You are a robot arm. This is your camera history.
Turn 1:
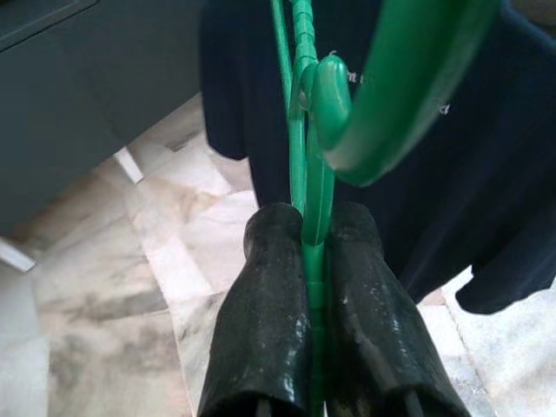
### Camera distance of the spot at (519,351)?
approximately 719 mm

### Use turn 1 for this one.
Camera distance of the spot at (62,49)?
approximately 654 mm

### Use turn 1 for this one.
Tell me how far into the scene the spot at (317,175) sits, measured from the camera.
approximately 73 mm

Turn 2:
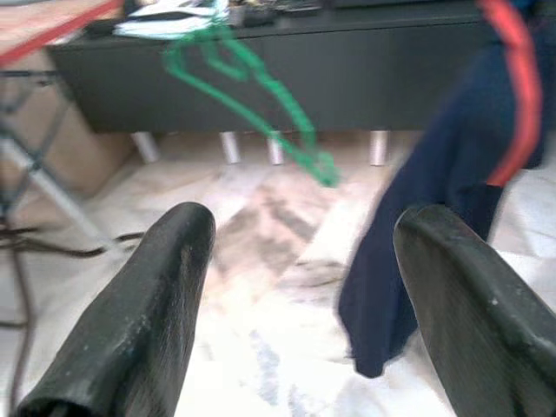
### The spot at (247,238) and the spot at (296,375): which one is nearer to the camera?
the spot at (296,375)

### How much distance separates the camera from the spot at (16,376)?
approximately 826 mm

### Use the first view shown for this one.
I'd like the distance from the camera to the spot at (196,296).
approximately 842 mm

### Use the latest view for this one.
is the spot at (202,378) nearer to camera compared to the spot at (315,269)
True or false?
true

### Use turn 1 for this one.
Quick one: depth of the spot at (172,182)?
approximately 1052 mm

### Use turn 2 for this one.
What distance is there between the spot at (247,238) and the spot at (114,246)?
approximately 408 mm

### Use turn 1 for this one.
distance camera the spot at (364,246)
approximately 73 mm

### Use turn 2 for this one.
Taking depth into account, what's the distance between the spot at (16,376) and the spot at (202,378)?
approximately 452 mm

